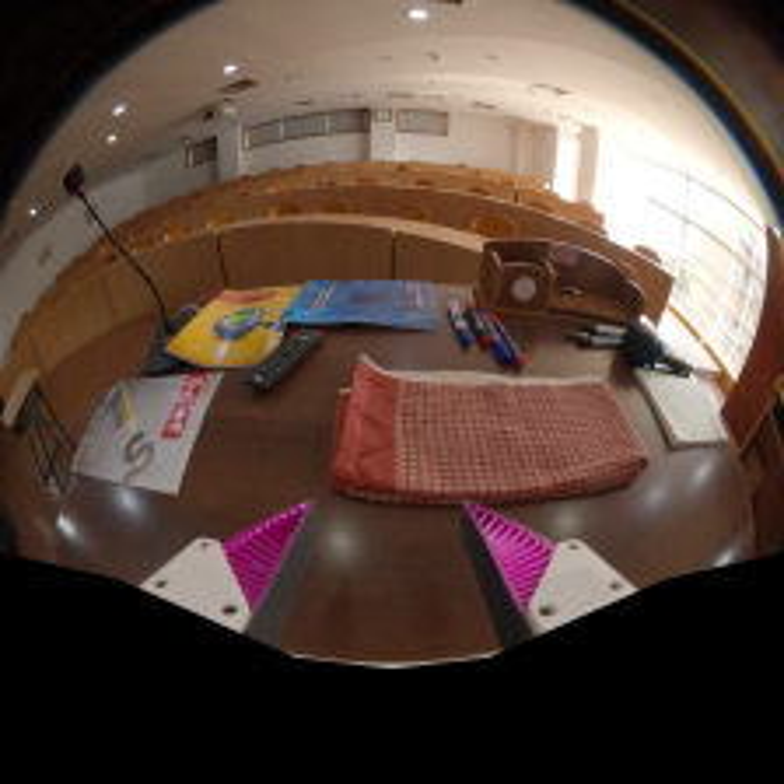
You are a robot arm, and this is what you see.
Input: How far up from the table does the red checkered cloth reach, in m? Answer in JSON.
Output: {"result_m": 0.038}
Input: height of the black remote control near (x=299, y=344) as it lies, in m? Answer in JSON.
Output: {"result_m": 0.020}
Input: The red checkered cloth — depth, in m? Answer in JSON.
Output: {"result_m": 0.323}
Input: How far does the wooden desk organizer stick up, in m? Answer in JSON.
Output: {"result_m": 0.129}
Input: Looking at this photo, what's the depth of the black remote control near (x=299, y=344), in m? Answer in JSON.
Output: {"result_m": 0.442}
